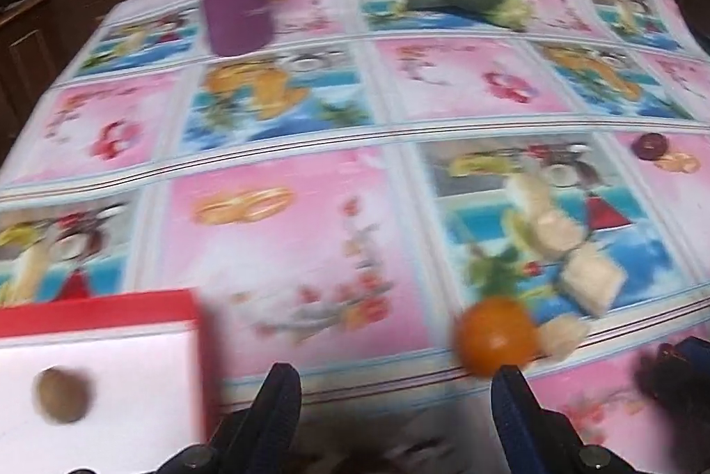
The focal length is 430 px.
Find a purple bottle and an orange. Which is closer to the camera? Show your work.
Purple bottle: pixel (227, 2), depth ≈ 28.1 cm
Orange: pixel (495, 332), depth ≈ 15.1 cm
Depths: 15.1 < 28.1
Answer: orange
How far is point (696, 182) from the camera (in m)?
0.248
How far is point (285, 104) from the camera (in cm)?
26.9
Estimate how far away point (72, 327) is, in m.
0.147
